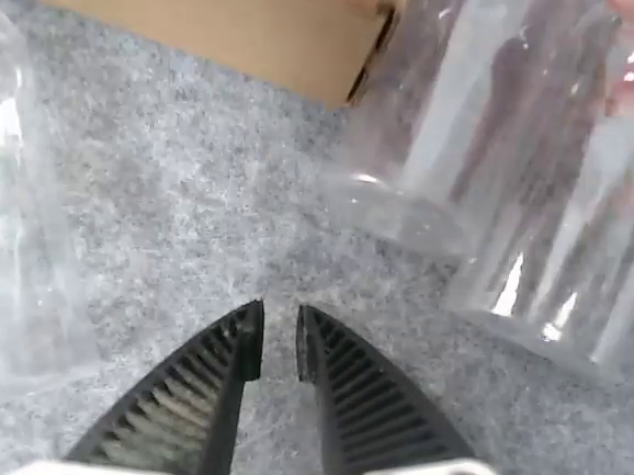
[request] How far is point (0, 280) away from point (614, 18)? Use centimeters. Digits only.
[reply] 22.2
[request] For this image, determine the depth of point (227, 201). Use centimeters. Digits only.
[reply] 16.0
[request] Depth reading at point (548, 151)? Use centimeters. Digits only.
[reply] 16.8
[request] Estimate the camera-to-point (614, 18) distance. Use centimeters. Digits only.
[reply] 17.6
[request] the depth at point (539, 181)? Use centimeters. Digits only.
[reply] 16.7
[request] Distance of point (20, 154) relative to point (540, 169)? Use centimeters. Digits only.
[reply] 16.8
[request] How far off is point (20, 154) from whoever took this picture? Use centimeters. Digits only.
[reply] 15.5
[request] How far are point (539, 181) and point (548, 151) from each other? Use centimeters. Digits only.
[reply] 1.1
